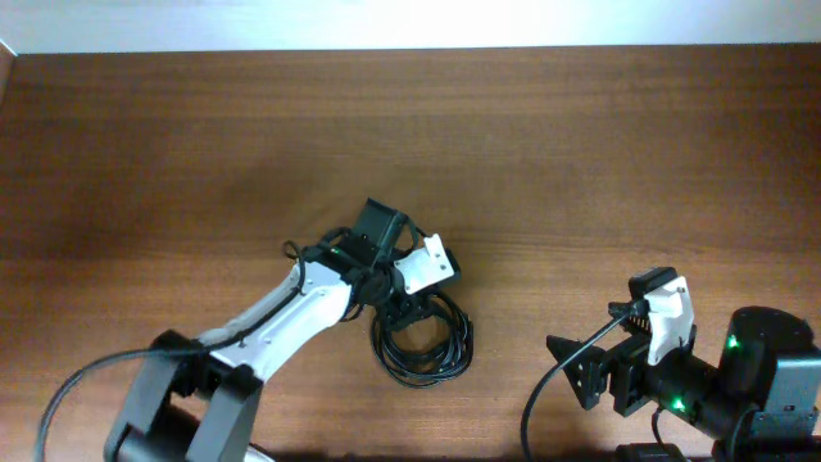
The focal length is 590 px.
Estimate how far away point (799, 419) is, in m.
0.449
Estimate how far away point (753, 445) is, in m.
0.460
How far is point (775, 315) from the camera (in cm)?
47.5
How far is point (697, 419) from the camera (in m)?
0.515
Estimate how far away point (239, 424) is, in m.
0.430
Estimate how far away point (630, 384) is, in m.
0.539
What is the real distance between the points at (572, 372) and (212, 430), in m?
0.347
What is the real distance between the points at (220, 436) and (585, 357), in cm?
32.6
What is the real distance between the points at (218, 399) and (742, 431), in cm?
40.5
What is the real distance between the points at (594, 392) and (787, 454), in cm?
15.8
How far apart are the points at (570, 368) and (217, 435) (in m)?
0.344
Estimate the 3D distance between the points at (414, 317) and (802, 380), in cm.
45.0
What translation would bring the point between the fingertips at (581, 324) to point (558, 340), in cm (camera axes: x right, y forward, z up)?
-3.6, -4.3, -1.0
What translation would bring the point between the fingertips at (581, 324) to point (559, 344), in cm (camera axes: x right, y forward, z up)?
-3.5, -4.4, -1.4
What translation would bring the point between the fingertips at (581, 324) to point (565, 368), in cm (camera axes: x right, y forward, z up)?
-2.9, -4.2, -3.9
